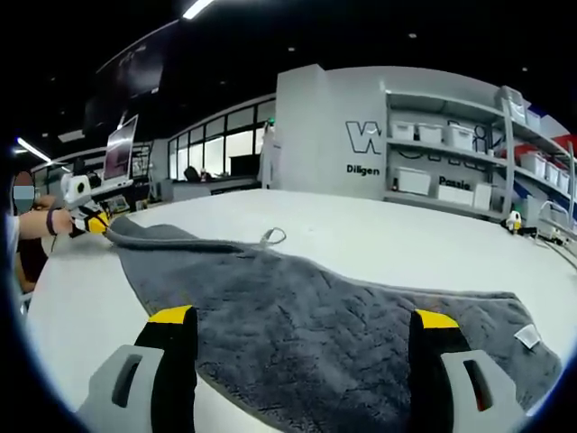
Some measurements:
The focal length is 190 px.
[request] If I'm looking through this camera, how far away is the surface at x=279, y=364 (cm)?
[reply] 10 centimeters.
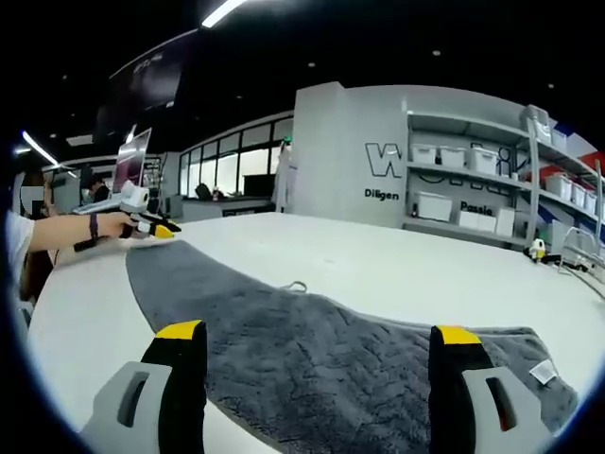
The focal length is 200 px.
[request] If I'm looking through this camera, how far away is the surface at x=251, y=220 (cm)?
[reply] 90 centimeters.
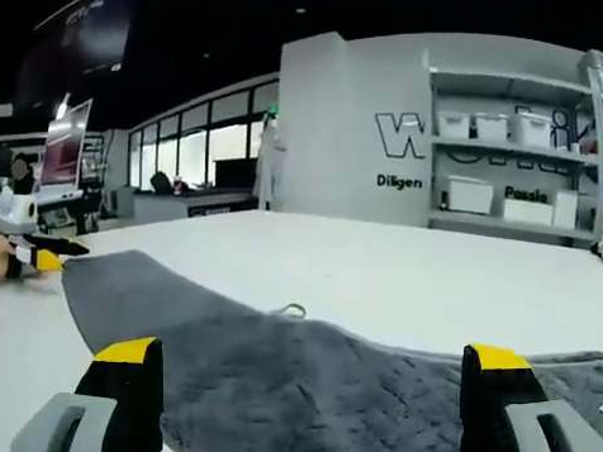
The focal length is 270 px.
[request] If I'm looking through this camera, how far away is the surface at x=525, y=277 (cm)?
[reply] 37 centimeters.
